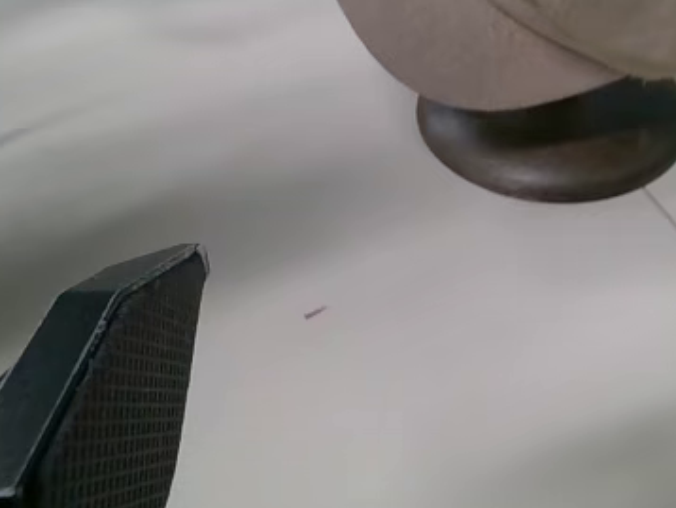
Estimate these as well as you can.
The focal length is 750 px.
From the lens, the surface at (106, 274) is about 8.7 cm away.
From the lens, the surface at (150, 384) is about 8.0 cm away.
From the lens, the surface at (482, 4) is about 31.0 cm away.
